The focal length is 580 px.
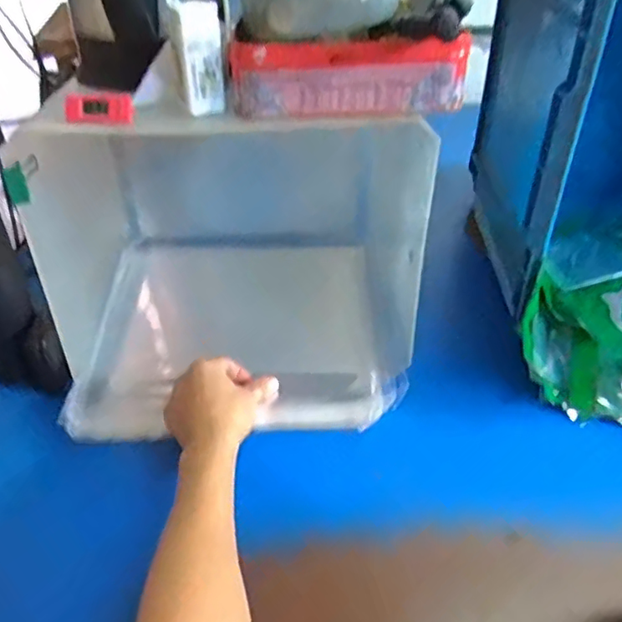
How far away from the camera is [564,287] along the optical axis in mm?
650

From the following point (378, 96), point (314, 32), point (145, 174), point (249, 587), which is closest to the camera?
point (249, 587)

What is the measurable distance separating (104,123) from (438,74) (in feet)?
0.905

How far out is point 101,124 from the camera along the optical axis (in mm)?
472

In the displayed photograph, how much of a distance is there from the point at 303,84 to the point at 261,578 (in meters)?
0.383

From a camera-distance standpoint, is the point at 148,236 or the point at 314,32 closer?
the point at 314,32

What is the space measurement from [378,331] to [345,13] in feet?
1.223

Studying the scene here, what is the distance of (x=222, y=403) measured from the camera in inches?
20.32

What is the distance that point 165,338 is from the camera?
94.0 cm

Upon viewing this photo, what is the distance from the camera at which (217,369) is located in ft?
1.809

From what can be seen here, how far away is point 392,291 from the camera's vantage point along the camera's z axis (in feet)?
2.344

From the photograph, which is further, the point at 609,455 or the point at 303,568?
the point at 609,455

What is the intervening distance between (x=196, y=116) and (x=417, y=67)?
18.6 centimetres

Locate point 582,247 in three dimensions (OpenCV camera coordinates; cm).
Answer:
(33.2, -7.8, 70.7)

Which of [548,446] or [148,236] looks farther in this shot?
[148,236]

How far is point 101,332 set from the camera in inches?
26.21

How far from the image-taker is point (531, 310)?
62.2 centimetres

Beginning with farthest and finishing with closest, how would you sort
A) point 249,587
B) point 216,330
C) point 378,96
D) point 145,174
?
1. point 216,330
2. point 145,174
3. point 378,96
4. point 249,587

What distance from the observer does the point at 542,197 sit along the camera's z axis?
0.612m

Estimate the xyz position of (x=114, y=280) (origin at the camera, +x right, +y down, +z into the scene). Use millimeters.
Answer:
(-248, -39, 734)

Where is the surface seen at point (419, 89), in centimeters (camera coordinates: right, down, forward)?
(8.9, -18.3, 47.8)

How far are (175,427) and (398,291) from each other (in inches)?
12.30

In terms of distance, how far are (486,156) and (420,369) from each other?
41.4 cm
